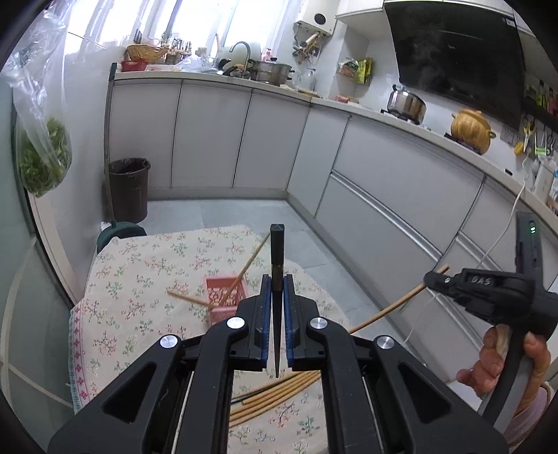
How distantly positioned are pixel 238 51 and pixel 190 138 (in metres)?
0.75

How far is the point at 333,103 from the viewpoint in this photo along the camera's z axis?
103.2 cm

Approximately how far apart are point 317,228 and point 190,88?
1.11 meters

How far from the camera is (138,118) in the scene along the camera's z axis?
33.96 inches

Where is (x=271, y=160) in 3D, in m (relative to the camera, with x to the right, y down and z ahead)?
(-0.053, -0.449, 1.383)

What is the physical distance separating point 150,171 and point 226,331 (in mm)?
1297

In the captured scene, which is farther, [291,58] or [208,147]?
[291,58]

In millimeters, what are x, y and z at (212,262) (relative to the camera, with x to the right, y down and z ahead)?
(-174, 90, 543)

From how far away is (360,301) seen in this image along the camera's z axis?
928 mm

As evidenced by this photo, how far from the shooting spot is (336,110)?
41.21 inches

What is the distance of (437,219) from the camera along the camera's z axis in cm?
62.7

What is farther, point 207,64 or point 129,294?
point 207,64

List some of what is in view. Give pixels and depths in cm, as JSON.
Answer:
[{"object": "dark bin", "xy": [128, 189], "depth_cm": 83.3}, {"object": "pink perforated basket", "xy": [225, 295], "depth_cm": 38.9}, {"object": "floral tablecloth", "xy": [140, 279], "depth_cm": 42.4}, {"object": "dark chopstick", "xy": [277, 251], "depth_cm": 10.4}]

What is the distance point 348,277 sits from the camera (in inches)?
41.47

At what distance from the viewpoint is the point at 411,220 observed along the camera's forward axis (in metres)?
0.73

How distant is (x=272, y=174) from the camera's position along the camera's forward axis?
4.772 ft

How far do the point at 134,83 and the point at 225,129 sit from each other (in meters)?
0.62

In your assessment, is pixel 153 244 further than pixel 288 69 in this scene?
No
